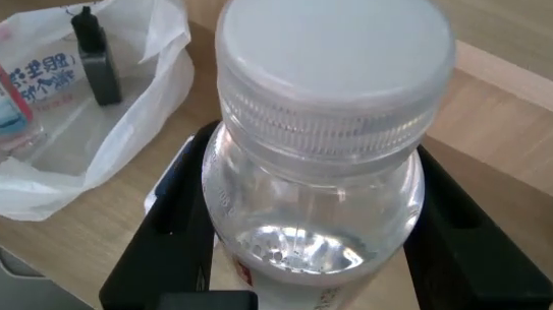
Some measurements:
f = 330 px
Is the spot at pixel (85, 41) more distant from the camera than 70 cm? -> No
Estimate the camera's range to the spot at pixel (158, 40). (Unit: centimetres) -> 41.5 cm
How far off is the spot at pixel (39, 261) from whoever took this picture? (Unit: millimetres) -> 379 mm
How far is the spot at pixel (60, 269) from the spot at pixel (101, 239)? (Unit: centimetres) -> 5.1 cm
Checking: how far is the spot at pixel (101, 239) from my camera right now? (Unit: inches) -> 15.8 in
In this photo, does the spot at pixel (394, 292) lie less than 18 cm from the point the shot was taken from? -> No
